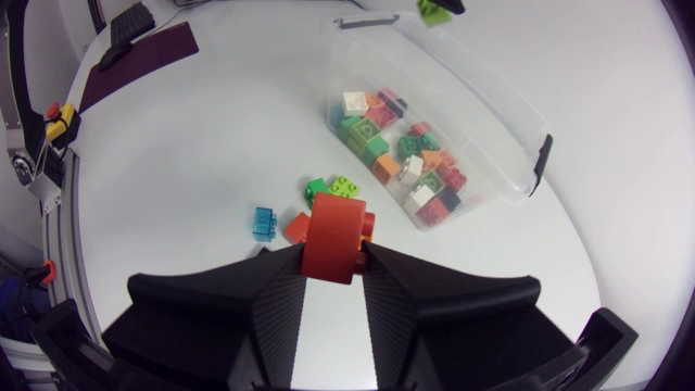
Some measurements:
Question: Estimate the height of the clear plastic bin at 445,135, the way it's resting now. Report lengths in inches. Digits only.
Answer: 7.0

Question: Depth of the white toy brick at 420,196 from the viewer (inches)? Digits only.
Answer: 11.2

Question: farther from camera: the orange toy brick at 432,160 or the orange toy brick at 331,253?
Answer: orange toy brick at 432,160

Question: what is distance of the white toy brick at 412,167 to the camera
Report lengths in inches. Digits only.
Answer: 10.8

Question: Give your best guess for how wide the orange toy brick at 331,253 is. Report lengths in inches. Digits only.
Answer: 0.7

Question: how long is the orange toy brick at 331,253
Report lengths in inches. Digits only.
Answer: 1.2

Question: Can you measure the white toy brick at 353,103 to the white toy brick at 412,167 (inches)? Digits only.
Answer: 4.3

